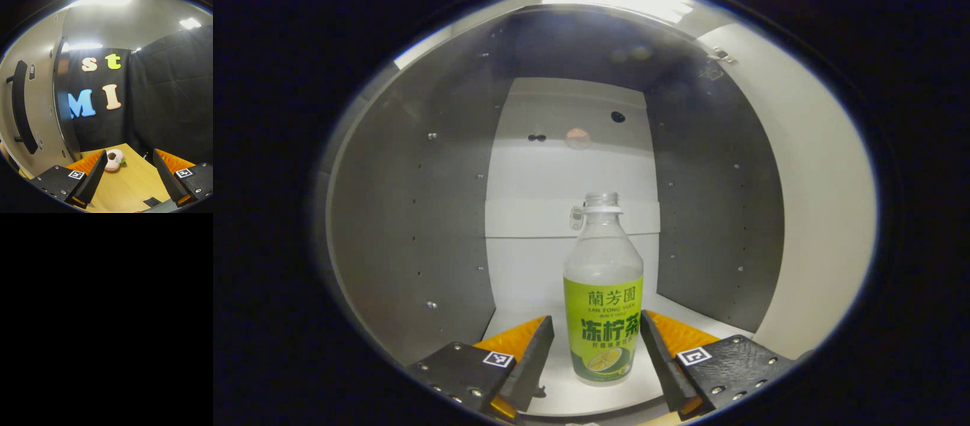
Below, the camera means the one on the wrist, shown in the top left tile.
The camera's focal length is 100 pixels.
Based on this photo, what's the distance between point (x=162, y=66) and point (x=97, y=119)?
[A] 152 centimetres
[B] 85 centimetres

B

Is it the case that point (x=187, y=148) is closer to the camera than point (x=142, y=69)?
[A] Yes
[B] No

A

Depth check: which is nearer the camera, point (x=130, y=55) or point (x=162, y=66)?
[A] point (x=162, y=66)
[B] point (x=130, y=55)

A

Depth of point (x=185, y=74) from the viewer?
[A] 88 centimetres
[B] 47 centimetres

B

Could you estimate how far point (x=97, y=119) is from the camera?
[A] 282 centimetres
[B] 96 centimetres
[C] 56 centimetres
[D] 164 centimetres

B

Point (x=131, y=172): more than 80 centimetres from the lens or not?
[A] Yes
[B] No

B

